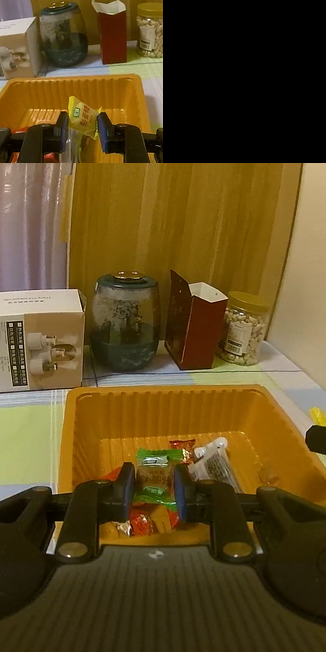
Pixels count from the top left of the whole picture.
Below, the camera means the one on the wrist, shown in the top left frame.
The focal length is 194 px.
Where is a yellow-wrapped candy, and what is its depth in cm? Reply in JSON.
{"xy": [83, 118], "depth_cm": 14.1}
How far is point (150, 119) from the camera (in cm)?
33.3
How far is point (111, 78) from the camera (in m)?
0.35
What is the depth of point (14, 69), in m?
0.50
